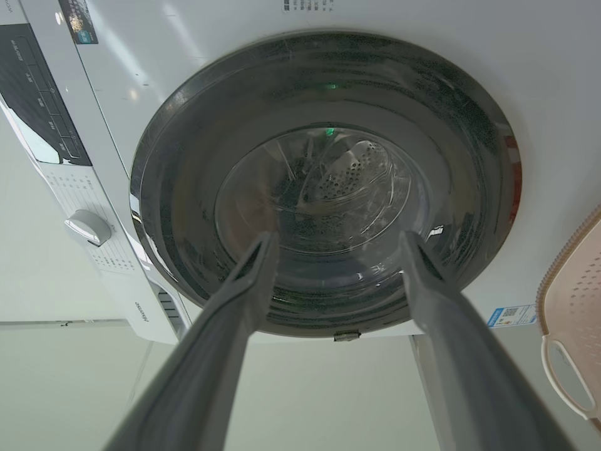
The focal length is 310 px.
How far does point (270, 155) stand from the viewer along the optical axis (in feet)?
1.341

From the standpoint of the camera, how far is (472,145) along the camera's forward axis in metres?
0.331

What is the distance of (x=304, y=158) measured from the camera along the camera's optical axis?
0.425 m

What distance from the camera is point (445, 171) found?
36.5 centimetres

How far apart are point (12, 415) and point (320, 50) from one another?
52.82 inches

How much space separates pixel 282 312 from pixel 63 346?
3.256 ft

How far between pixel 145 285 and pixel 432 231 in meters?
0.478

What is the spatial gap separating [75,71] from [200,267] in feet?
0.902

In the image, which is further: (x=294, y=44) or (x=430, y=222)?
(x=430, y=222)

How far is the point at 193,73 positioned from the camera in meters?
0.332

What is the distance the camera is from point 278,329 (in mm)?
562

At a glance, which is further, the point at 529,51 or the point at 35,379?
the point at 35,379

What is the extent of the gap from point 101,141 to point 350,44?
1.041 ft

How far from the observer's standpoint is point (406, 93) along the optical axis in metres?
0.296

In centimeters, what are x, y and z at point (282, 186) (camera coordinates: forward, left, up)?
(45.3, 2.6, 5.8)

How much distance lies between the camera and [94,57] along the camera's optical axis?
13.22 inches

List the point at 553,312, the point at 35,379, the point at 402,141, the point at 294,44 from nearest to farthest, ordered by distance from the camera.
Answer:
the point at 294,44 → the point at 402,141 → the point at 553,312 → the point at 35,379

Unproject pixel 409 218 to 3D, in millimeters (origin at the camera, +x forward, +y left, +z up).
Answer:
(466, -167, 11)

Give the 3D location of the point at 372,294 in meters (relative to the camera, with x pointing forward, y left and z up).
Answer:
(0.536, -0.125, -0.121)

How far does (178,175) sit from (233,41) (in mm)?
154

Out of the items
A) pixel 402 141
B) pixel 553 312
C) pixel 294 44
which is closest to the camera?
pixel 294 44

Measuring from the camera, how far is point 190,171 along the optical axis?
36.2 centimetres
